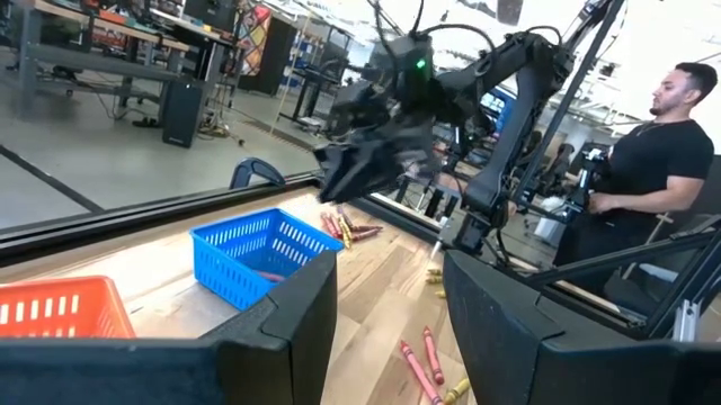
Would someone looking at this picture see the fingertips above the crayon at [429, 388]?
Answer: Yes
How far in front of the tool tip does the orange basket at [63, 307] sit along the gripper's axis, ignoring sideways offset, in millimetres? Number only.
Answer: 111
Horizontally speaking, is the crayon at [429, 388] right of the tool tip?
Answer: Yes
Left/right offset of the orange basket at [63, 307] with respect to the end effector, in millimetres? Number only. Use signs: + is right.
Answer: -215
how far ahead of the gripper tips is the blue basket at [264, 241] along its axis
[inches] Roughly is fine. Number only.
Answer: 13
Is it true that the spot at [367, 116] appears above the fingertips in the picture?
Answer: Yes
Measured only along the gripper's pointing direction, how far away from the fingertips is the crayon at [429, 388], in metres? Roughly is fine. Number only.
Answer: 0.18
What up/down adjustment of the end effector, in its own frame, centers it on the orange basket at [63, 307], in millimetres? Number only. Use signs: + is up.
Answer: -95
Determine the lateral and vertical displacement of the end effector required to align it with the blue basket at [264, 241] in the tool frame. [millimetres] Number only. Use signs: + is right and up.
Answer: -142, -154
